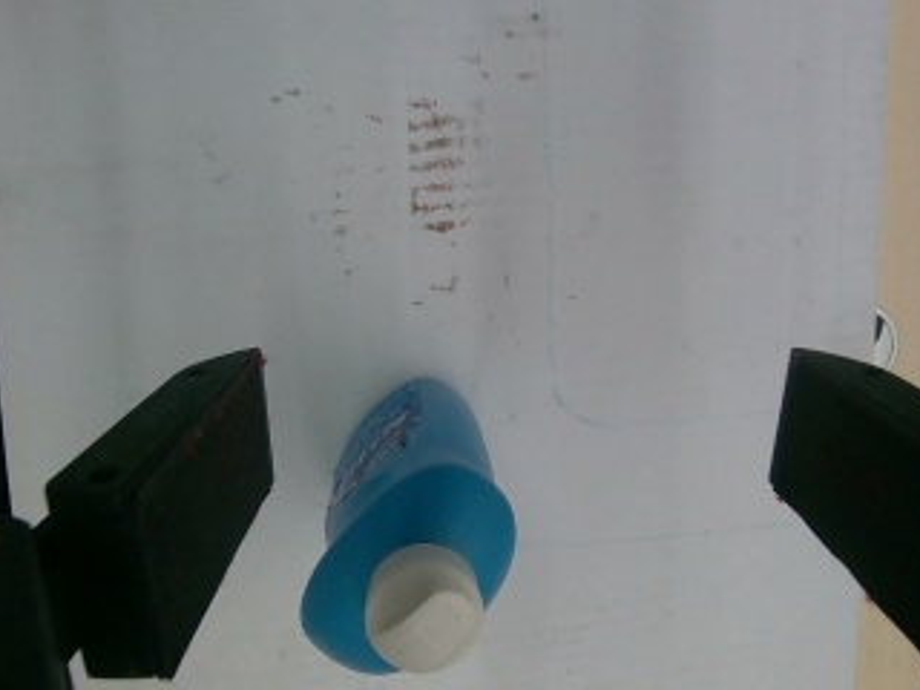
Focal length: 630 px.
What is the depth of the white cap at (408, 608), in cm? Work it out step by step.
Physical span ≈ 3.1 cm
Edges: (366, 608), (481, 608)
Apparent span = 481 − 366 = 115 px
Distance from the camera = focal length × physical span ÷ apparent span = 630 × 3.1 ÷ 115 = 17.0 cm
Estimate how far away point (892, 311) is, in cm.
38.8
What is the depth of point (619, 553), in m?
0.379
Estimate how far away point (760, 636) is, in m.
0.395
